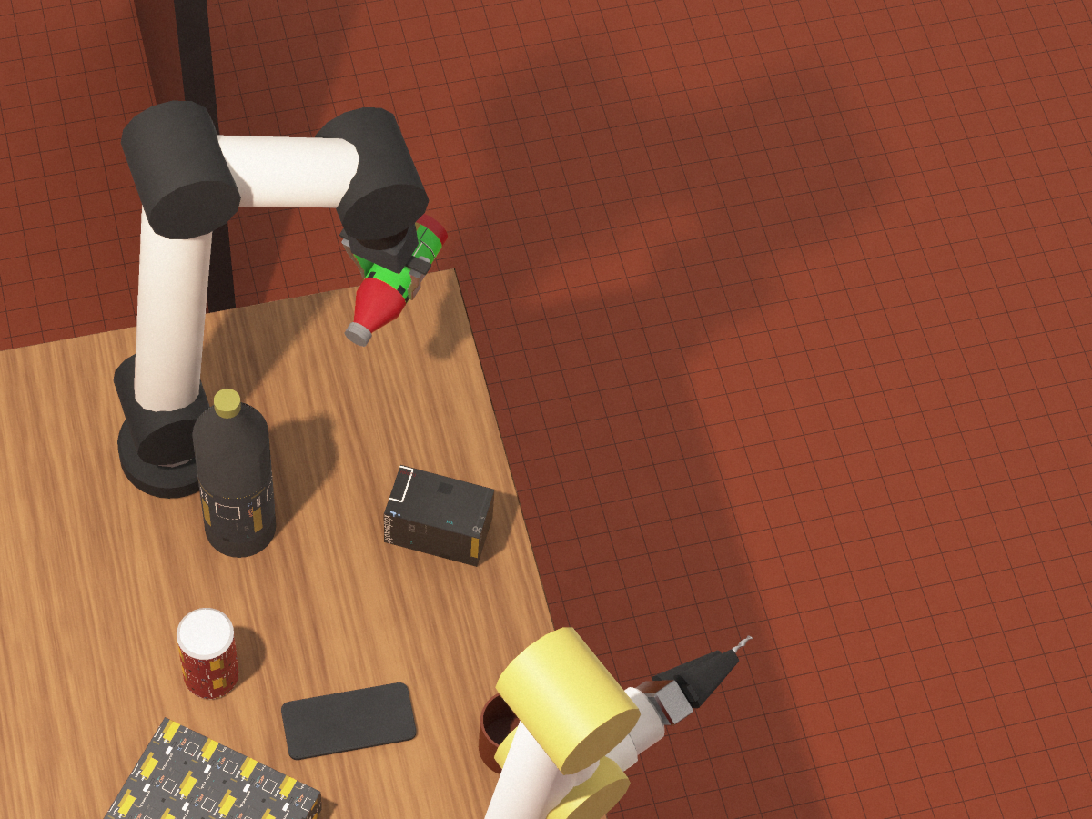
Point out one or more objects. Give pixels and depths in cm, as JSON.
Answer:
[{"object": "phone", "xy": [348, 721], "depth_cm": 307.7}, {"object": "bottle", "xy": [235, 476], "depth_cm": 300.6}]

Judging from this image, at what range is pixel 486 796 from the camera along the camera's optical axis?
3.047 m

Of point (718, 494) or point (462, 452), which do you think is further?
point (718, 494)

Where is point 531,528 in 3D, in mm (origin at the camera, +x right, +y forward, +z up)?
(-23, 4216, -193)

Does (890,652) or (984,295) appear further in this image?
(984,295)

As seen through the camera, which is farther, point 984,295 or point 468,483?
point 984,295

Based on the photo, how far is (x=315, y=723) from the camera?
3.073 m

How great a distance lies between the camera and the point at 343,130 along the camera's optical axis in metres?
2.844

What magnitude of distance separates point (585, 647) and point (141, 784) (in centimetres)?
71.2

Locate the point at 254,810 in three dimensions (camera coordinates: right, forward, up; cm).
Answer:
(-33.4, 296.4, -45.9)

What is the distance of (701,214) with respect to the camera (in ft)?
14.906

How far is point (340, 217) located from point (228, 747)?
2.187 feet

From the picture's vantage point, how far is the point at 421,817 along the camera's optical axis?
3030mm

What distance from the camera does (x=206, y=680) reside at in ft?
9.968

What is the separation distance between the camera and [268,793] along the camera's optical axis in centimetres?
297.5

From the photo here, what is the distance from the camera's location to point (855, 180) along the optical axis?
15.082ft

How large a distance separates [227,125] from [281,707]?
5.736 feet

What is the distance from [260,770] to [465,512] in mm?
404
